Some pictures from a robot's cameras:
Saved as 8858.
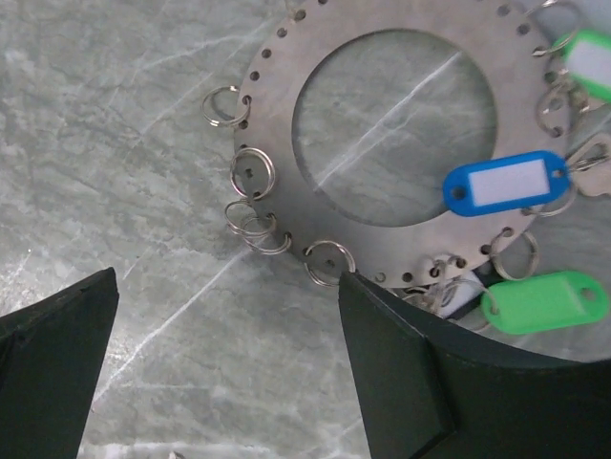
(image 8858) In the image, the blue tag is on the right.
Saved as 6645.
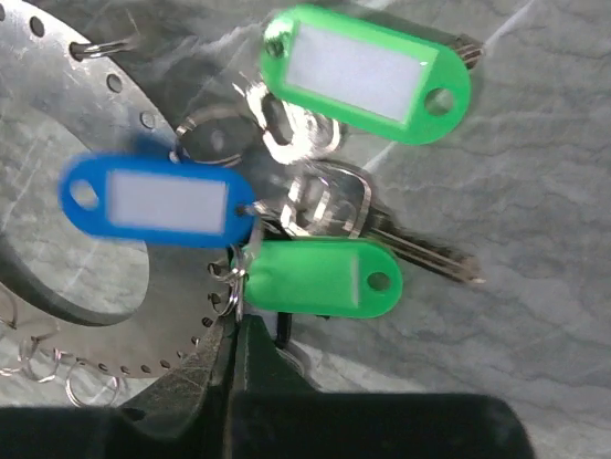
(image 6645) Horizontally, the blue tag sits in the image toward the left.
